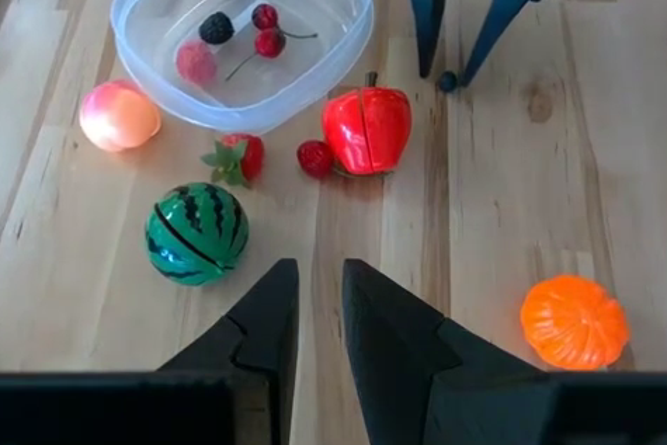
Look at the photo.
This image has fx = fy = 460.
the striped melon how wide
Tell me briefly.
Looks like 6.0 centimeters.
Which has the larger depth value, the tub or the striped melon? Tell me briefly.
It would be the tub.
